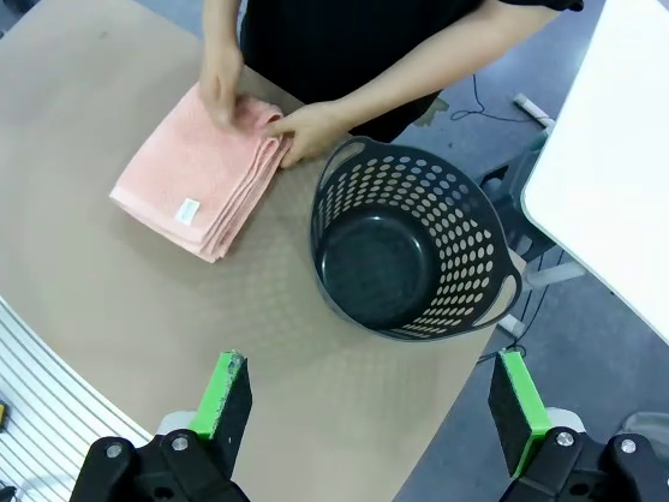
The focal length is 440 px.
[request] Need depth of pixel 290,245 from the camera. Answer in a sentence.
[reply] Pixel 290,245 sits about 688 millimetres away.
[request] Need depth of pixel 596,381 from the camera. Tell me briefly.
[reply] About 1642 millimetres.
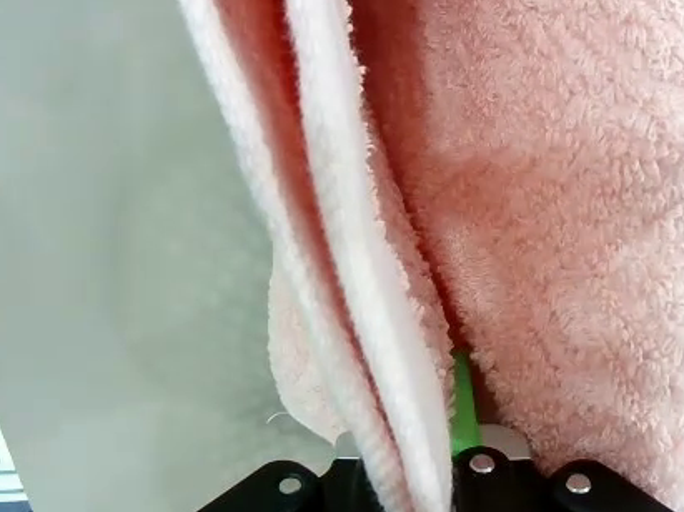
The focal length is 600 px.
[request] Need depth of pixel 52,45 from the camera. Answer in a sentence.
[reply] Pixel 52,45 sits about 430 millimetres away.
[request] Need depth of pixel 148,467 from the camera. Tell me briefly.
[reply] About 543 millimetres.
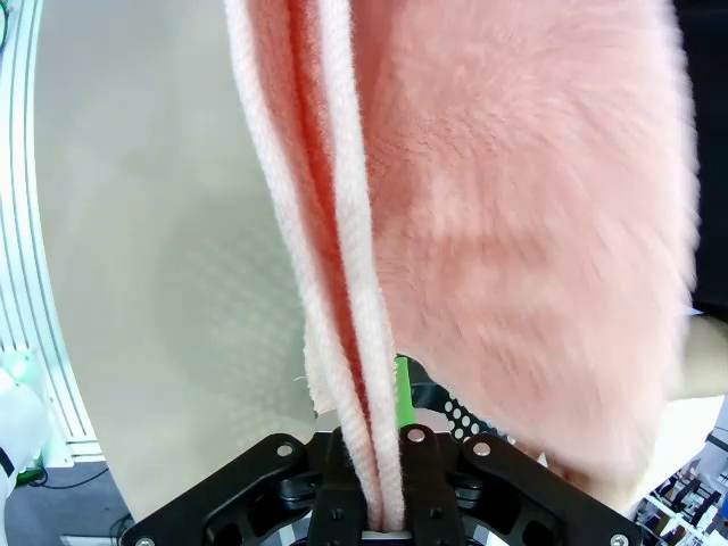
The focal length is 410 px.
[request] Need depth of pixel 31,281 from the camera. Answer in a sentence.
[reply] Pixel 31,281 sits about 511 millimetres away.
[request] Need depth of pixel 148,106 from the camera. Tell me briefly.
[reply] About 404 millimetres.
